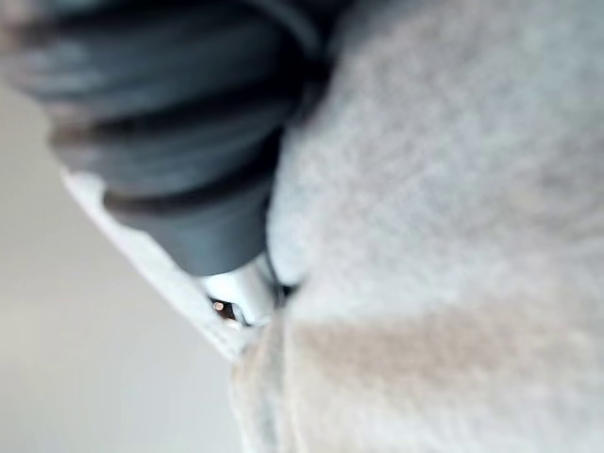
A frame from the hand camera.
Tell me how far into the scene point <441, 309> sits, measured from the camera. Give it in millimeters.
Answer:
60 mm
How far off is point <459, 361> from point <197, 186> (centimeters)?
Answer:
6.4 cm
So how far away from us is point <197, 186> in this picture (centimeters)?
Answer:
5.9 cm
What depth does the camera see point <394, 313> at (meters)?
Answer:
0.067 m
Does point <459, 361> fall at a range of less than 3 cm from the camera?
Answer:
no
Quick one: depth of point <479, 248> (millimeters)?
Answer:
54 mm
